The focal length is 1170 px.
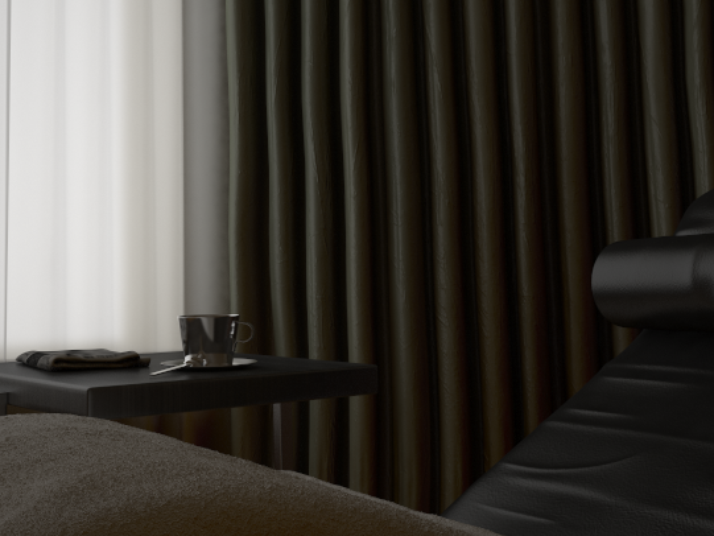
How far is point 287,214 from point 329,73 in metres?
0.35

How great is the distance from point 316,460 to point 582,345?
64cm

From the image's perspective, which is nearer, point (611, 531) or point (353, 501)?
point (353, 501)

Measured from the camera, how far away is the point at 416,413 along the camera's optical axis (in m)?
2.62

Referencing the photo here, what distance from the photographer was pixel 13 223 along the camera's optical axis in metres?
2.61

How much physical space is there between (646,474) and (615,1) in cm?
140

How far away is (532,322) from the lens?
8.59 feet

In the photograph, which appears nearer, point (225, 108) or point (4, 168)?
point (4, 168)

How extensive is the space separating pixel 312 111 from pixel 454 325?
0.58m

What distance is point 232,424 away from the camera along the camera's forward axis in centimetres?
279

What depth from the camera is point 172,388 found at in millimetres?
1621

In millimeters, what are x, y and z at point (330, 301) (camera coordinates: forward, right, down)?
(2687, -61, 74)

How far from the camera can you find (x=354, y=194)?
2.65m

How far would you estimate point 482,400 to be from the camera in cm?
265

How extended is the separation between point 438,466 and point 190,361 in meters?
1.06

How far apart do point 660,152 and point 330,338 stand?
2.73 feet

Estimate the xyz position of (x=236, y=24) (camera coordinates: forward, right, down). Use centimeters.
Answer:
(275, -29, -58)

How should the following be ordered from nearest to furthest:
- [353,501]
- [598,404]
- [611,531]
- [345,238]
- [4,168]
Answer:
[353,501], [611,531], [598,404], [4,168], [345,238]

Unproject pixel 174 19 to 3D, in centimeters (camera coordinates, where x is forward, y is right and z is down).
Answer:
(281, -45, -61)

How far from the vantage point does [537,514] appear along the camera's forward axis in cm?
151

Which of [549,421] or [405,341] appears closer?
[549,421]

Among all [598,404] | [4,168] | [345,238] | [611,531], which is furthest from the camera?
[345,238]

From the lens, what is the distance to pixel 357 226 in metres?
2.65
